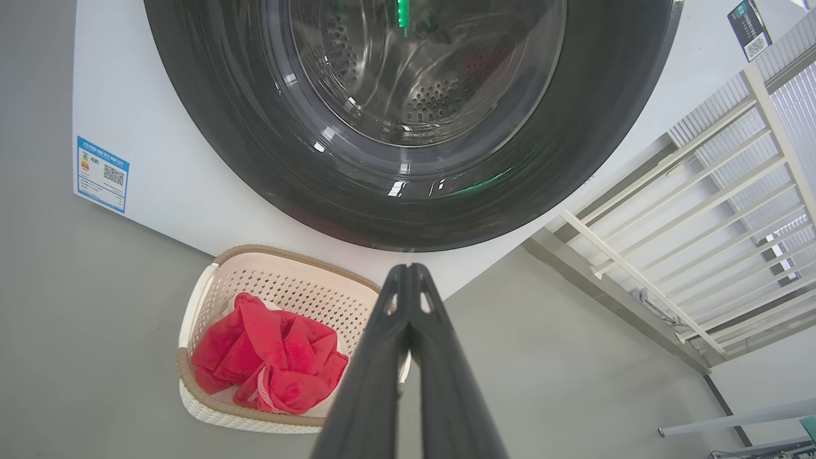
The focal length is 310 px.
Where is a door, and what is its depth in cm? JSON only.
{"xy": [287, 171], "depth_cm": 39.2}
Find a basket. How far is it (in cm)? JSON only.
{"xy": [280, 280], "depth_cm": 48.8}
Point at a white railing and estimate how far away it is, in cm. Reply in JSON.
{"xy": [701, 211], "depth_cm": 143.5}
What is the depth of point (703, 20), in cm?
26.5
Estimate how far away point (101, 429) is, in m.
0.319
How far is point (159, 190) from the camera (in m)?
0.422
